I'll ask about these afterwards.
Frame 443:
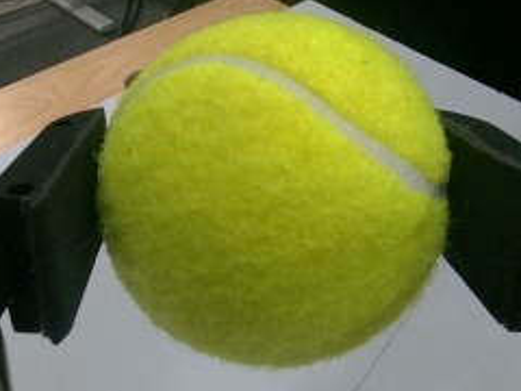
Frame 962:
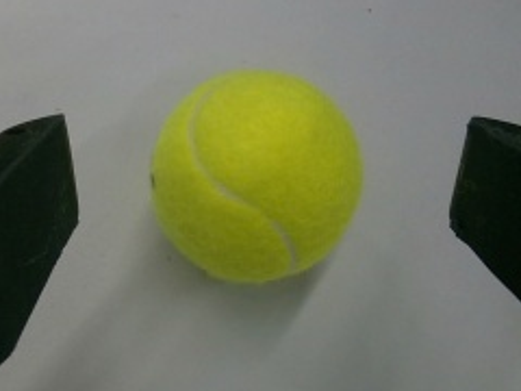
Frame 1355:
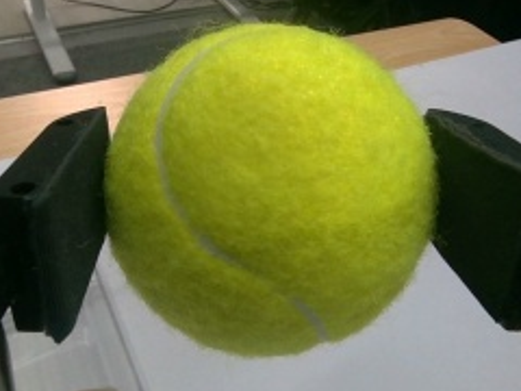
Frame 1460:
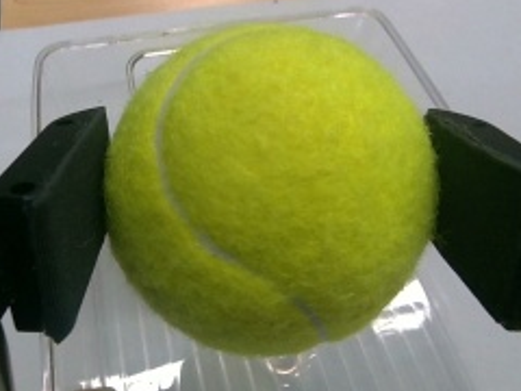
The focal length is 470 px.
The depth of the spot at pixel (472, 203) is 9.4 cm.
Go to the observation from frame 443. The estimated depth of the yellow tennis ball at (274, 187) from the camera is 7.8 cm.
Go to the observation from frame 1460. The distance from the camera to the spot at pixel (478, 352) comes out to 21.5 cm.
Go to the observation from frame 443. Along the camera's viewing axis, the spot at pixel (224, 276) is 8.3 cm out.
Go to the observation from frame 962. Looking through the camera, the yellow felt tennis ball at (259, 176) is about 12.3 cm away.
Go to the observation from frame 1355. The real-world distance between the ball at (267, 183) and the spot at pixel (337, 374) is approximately 20.3 cm.
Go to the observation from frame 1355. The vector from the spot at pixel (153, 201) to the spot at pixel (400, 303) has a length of 24.2 cm.
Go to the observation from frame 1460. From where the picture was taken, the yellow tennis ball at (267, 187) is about 8.3 cm away.
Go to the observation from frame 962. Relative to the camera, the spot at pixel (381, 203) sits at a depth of 20.1 cm.
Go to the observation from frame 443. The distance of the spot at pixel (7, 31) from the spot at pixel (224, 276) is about 194.1 cm.
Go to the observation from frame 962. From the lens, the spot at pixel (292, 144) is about 12.5 cm away.
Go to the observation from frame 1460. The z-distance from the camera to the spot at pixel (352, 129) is 8.7 cm.
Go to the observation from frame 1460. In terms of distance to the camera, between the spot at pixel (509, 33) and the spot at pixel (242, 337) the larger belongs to the spot at pixel (509, 33).
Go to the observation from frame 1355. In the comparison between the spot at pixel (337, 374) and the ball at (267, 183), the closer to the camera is the ball at (267, 183).
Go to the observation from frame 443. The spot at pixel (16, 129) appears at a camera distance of 40.4 cm.
